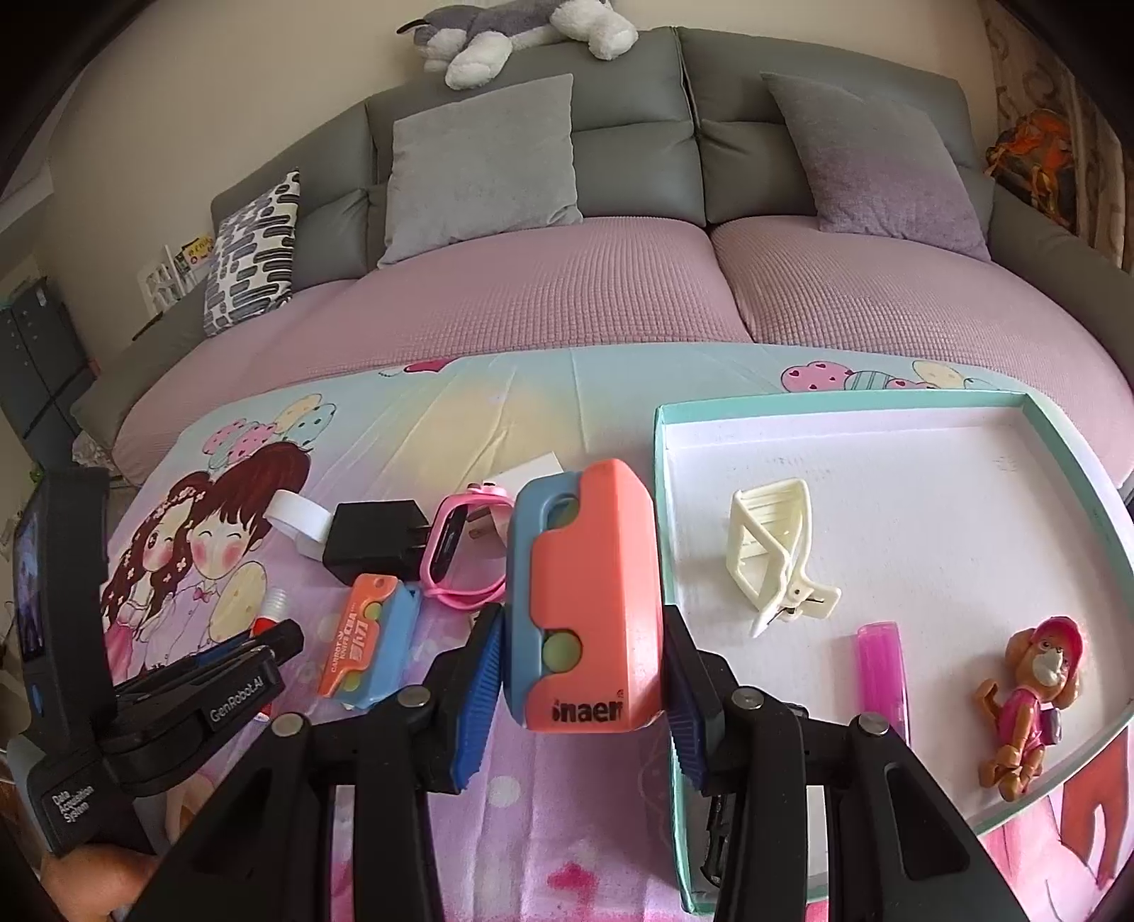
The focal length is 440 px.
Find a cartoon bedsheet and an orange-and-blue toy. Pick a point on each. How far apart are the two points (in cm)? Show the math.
Cartoon bedsheet: at (560, 827), depth ≈ 13.1 cm
Orange-and-blue toy: at (585, 581), depth ≈ 10.4 cm
Gap in the image plane ≈ 10.4 cm
Depth gap = 13.1 - 10.4 = 2.7 cm
Straight-line distance = √(gap in the image plane² + depth gap²) = √(10.4² + 2.7²) = 10.7 cm
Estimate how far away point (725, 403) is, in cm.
22.1
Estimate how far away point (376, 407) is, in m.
0.338
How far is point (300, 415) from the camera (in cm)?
36.3
